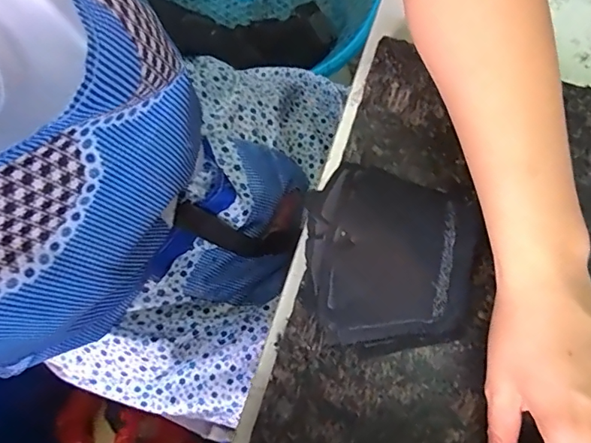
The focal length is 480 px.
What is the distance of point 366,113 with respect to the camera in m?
0.360

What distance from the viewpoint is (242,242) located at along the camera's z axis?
448 millimetres

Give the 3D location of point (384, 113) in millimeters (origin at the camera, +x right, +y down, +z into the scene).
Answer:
(69, -79, 356)

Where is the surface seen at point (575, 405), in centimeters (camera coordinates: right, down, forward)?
(13.8, 9.1, 20.8)

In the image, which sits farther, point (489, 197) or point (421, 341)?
point (421, 341)

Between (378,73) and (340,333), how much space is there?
19.8 cm

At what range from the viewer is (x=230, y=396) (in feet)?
1.488

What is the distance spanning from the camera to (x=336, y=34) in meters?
0.959

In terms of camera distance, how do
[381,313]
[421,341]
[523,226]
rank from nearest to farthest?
[523,226] < [381,313] < [421,341]

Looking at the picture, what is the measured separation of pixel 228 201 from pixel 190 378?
17.9 centimetres

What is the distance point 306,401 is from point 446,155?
0.199 metres

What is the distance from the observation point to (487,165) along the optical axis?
0.241 m

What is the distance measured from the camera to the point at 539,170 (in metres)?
0.225

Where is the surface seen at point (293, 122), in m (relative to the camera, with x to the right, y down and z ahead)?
(0.004, -0.107, 0.544)

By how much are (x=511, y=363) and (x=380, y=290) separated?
8.6 centimetres

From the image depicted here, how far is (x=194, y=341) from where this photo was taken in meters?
0.444

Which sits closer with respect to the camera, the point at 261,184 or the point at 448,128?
the point at 448,128

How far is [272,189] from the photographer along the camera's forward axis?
1.528 feet

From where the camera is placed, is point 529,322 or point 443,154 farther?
point 443,154

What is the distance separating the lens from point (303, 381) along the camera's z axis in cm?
31.8

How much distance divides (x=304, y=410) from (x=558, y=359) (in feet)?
0.551

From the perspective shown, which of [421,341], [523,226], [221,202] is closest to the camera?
[523,226]

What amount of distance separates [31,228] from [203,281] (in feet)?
0.655
